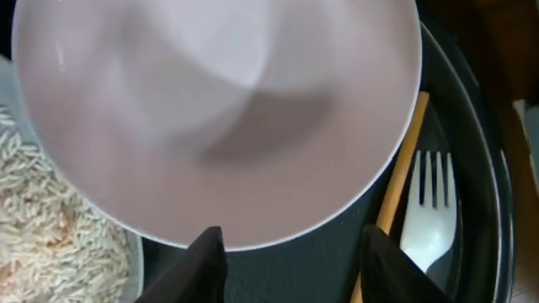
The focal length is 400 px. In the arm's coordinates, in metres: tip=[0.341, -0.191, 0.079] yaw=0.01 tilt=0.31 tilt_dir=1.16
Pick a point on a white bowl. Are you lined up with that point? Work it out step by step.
White bowl: at (214, 68)
Spot straight below the gripper: (271, 162)
Error right in the image ≈ -0.022 m
Error up in the image ≈ 0.036 m
Image right, in the arm's axes = (cos(yaw), sin(yaw)) = (cos(0.01), sin(0.01)) = (1.000, 0.010)
Image up, in the arm's axes = (-sin(yaw), cos(yaw)) = (-0.010, 1.000)
Move = error right × image right + error up × image up = -0.022 × (1.000, 0.010) + 0.036 × (-0.010, 1.000) = (-0.022, 0.036) m
Goal = tip + move = (0.341, -0.191) + (-0.022, 0.036) = (0.319, -0.155) m
Distance to move = √((-0.022)² + 0.036²) = 0.042 m
Lined up (within 0.02 m)? 0.042 ≥ 0.02, so no
